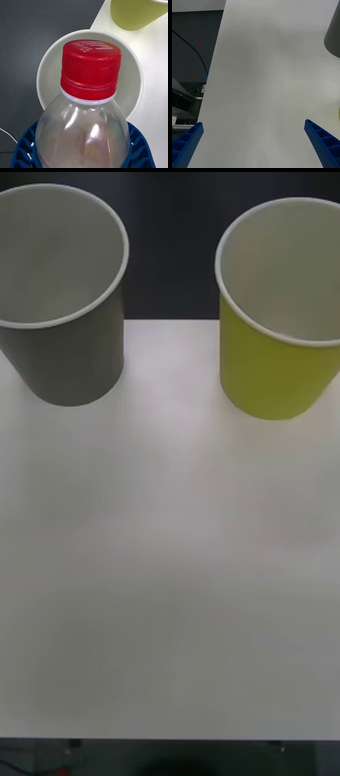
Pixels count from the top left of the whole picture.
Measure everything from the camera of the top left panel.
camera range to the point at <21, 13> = 118 cm
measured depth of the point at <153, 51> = 50 cm
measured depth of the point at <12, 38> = 119 cm
